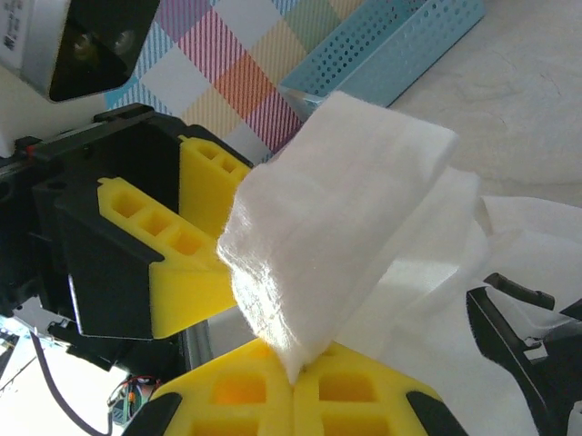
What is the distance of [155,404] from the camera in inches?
2.39

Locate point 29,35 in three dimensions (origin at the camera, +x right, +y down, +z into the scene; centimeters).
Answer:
(-7.9, -5.6, 10.8)

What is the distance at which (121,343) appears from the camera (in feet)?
1.340

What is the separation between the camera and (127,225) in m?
0.115

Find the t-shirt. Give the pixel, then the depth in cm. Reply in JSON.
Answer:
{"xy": [336, 219], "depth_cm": 7.5}

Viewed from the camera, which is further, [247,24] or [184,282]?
[247,24]

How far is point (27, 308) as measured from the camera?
14.65 inches

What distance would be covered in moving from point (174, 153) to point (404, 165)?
11.5cm

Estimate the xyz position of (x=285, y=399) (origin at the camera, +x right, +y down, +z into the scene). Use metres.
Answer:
(0.000, 0.031, 0.062)

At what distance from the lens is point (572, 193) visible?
0.932 ft

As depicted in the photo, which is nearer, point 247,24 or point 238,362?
point 238,362

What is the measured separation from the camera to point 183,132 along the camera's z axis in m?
0.170

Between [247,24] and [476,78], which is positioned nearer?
[476,78]

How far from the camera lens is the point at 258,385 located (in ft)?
0.230

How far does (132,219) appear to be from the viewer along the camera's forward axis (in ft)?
0.387

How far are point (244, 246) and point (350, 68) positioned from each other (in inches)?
27.03

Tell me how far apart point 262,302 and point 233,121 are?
65.1 centimetres

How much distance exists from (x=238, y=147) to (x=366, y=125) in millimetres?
644
